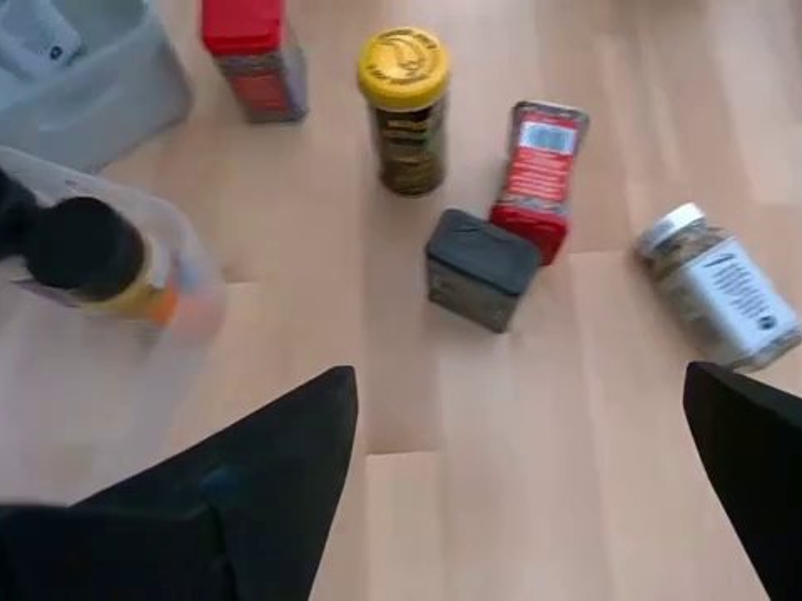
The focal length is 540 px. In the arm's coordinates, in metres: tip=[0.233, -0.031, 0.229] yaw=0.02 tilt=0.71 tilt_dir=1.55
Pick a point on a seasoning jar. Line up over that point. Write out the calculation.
Seasoning jar: pixel (739, 319)
Where the gripper would land: (469, 464)
Error right in the picture: about 0.157 m
Error up in the picture: about 0.079 m
Picture right, in the arm's axes = (cos(yaw), sin(yaw)) = (cos(0.02), sin(0.02)) = (1.000, 0.020)
Picture up, in the arm's axes = (-sin(yaw), cos(yaw)) = (-0.020, 1.000)
Move = error right * picture right + error up * picture up = 0.157 * (1.000, 0.020) + 0.079 * (-0.020, 1.000) = (0.155, 0.082) m
Target = tip + move = (0.233, -0.031) + (0.155, 0.082) = (0.388, 0.051) m
Distance to move = sqrt(0.155^2 + 0.082^2) = 0.175 m
Lined up to begin with (within 0.02 m)? 0.175 >= 0.02, so no
